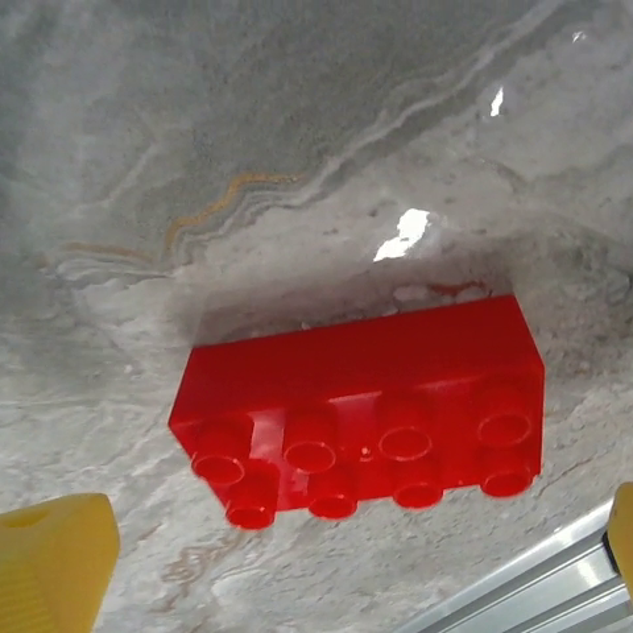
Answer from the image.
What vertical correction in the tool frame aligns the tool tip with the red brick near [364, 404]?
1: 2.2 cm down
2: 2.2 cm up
2: 2.2 cm up
